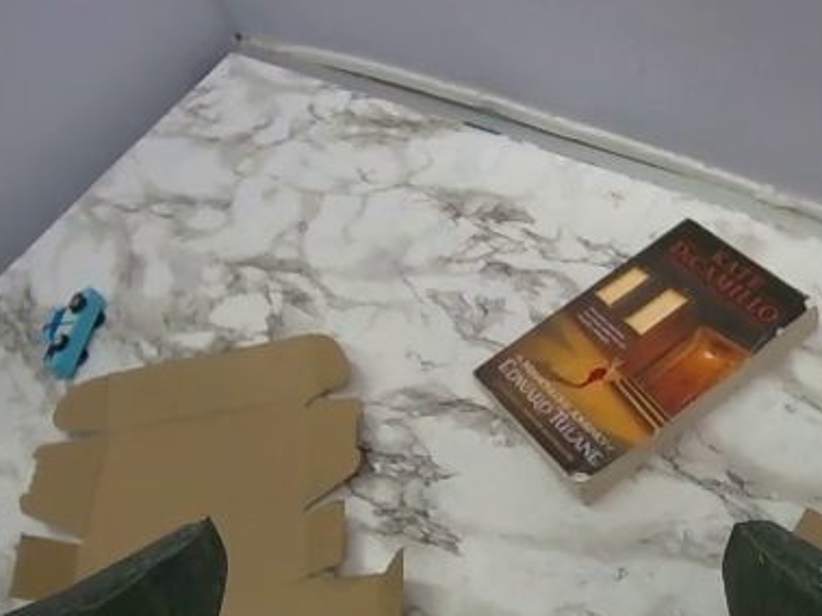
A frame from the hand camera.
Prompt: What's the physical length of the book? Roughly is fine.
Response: 195 millimetres.

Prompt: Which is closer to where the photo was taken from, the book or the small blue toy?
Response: The book.

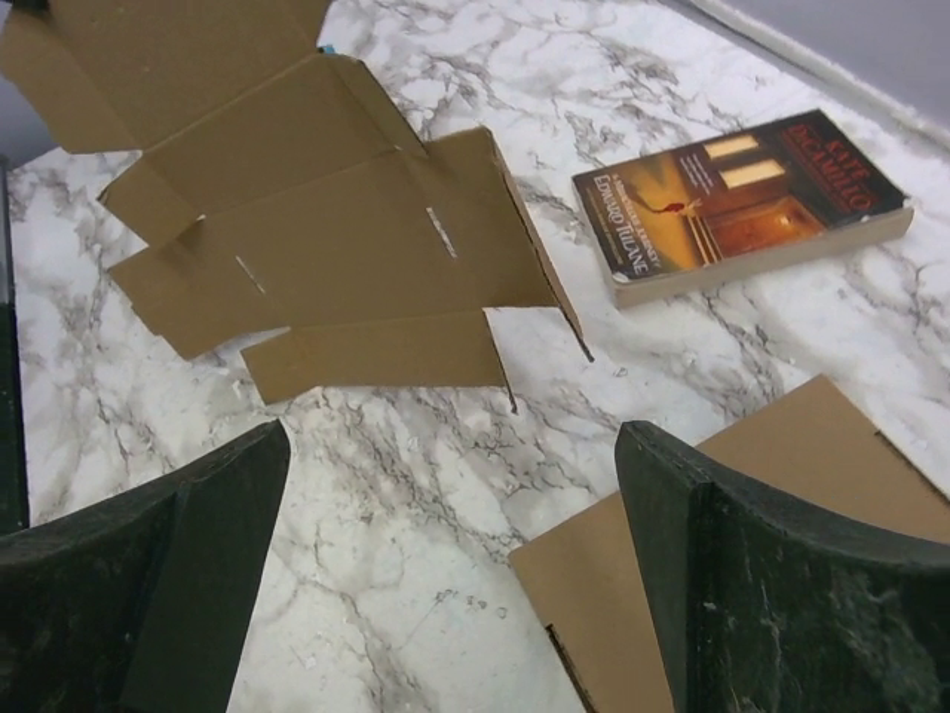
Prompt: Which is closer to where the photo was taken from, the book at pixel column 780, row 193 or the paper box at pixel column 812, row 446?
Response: The paper box.

